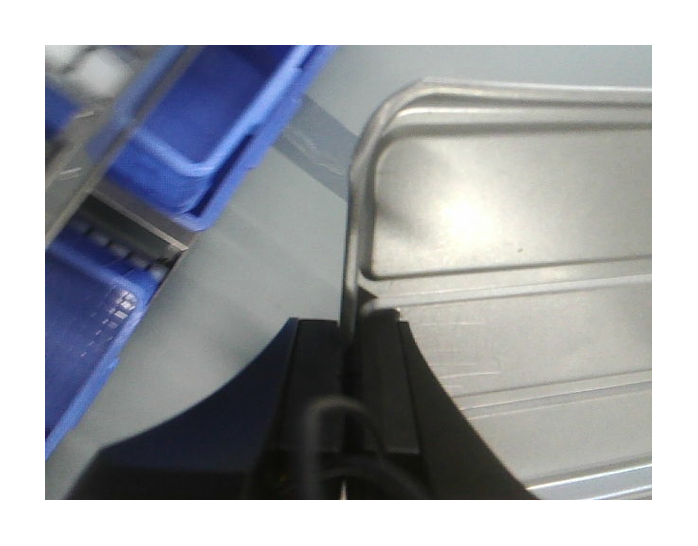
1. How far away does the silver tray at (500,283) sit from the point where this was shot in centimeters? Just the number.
16.8
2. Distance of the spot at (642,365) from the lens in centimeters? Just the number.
18.5
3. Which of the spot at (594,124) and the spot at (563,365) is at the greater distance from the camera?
spot at (563,365)
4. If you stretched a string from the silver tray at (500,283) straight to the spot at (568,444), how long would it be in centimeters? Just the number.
8.4
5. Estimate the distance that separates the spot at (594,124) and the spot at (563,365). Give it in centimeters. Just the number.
9.3
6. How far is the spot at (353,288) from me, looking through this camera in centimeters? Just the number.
13.0
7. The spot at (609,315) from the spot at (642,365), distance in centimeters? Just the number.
2.8
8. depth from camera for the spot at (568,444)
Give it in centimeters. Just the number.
19.7
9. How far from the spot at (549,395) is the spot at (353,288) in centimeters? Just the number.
10.9
